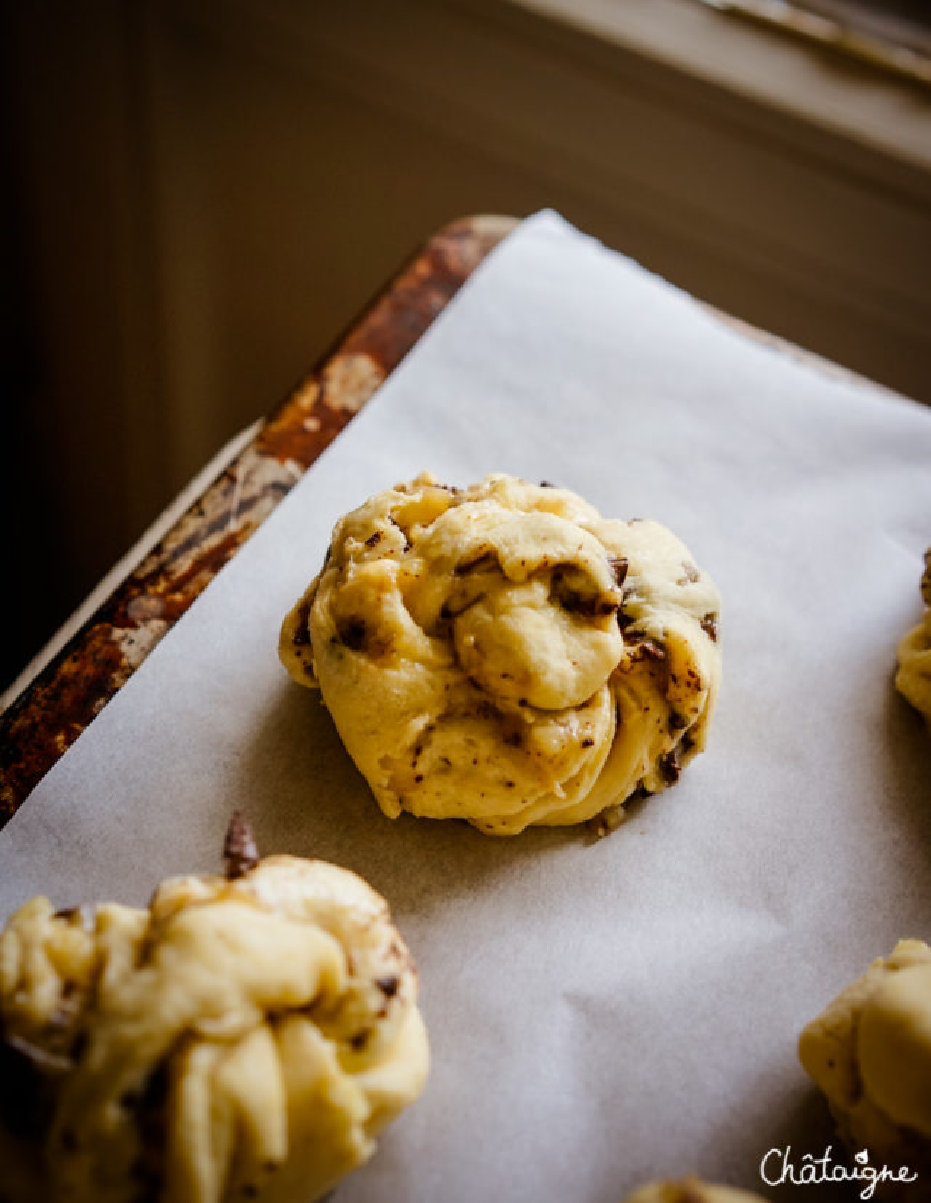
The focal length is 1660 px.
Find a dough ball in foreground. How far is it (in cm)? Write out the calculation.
Pixel: (506, 653)
Opposite edges: (288, 614), (716, 688)
Span in pixels = √((716 - 288)² + (688 - 614)²) = 434 px
Actual span ≈ 8.3 cm
Distance = focal length × actual span / span in pixels = 1660 × 8.3 / 434 = 31.7 cm
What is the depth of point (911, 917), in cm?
32.8
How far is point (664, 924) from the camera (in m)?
0.320
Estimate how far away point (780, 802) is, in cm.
34.2
